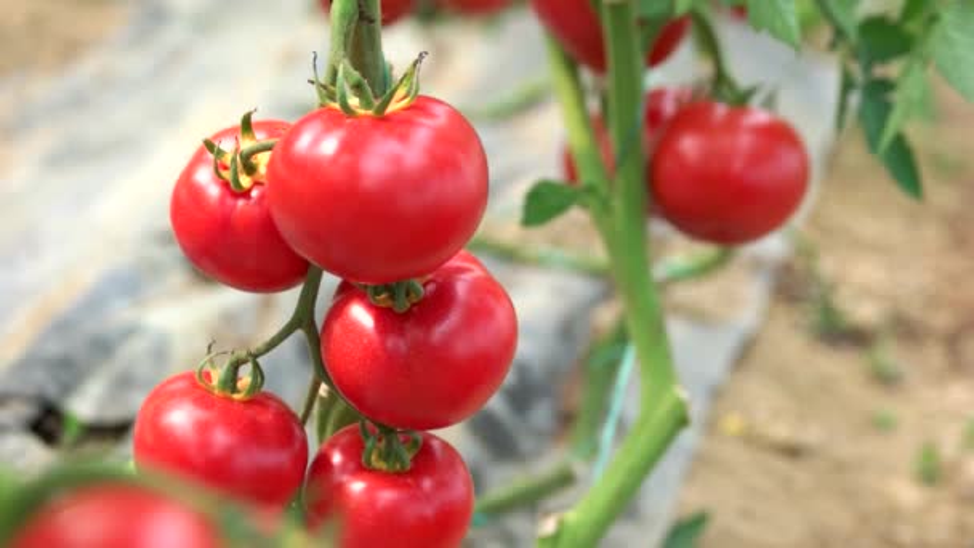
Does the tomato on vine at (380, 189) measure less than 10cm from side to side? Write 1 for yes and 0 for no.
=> 1
